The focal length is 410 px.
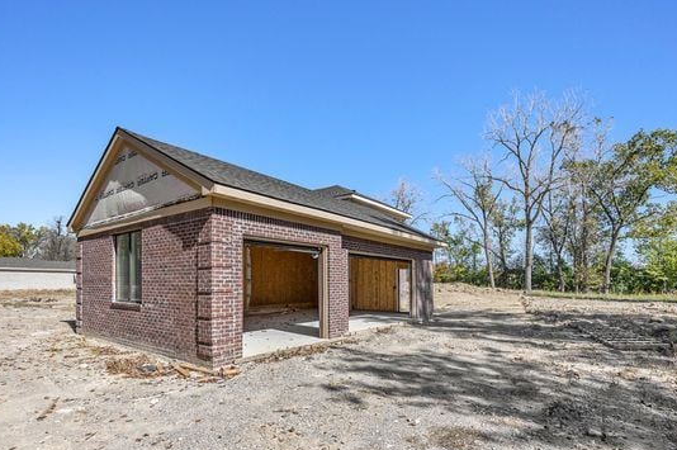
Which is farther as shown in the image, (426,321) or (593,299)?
(593,299)

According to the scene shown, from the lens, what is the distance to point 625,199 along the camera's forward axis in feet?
91.0

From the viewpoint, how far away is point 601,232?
31.8 meters

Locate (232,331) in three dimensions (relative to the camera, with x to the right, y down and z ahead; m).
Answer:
(-1.93, 1.95, 7.45)

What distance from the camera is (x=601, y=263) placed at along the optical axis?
31299 mm

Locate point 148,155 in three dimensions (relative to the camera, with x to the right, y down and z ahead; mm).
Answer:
(-4116, -1513, 8941)

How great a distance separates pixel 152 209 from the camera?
8.67 meters

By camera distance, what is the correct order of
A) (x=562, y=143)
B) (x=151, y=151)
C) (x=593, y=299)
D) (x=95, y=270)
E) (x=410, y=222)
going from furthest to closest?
(x=410, y=222), (x=562, y=143), (x=593, y=299), (x=95, y=270), (x=151, y=151)

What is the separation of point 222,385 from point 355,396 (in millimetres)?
2122

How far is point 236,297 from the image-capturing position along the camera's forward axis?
751 cm

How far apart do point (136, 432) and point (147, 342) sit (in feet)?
14.8

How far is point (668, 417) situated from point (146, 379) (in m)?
7.47

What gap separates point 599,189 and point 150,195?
1186 inches

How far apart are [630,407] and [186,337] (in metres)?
7.10

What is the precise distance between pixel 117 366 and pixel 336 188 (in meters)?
13.9

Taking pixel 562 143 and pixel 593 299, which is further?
pixel 562 143

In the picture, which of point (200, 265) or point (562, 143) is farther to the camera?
point (562, 143)

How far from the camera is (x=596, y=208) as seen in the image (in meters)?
30.5

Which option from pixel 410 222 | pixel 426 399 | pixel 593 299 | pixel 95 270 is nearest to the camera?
pixel 426 399

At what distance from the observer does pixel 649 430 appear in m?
4.46

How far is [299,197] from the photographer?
33.1 ft

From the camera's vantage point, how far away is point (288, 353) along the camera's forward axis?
8473 millimetres

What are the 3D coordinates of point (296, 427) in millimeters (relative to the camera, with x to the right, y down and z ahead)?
(-481, 2309, 4613)
